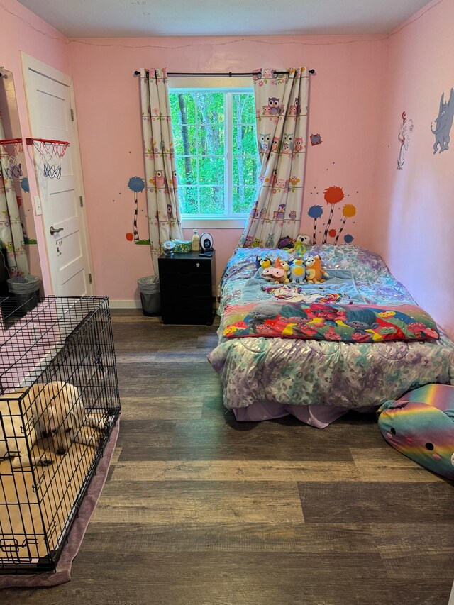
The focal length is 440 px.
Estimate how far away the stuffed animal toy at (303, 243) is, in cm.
427.7
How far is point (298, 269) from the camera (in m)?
3.634
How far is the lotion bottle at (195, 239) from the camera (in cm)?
421.9
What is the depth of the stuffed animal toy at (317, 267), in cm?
370.7
